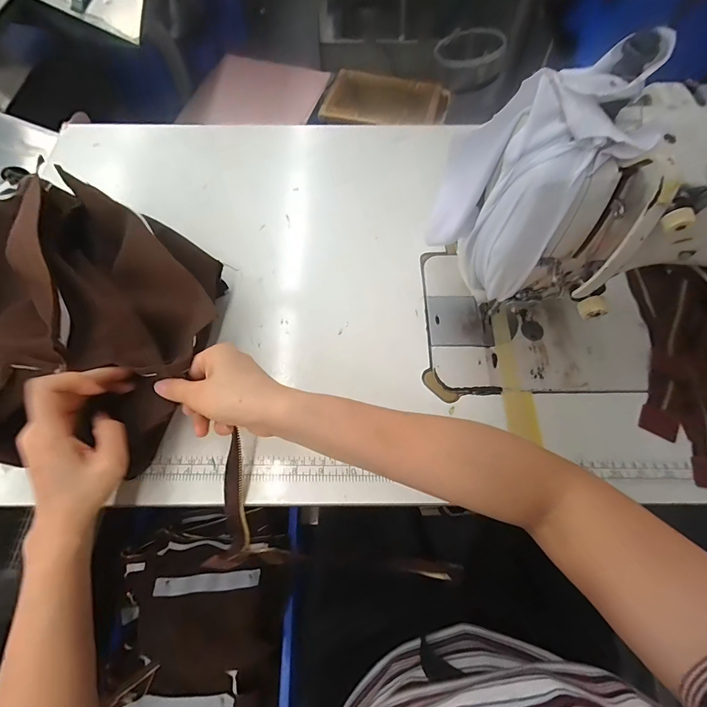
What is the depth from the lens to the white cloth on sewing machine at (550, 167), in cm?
26.6
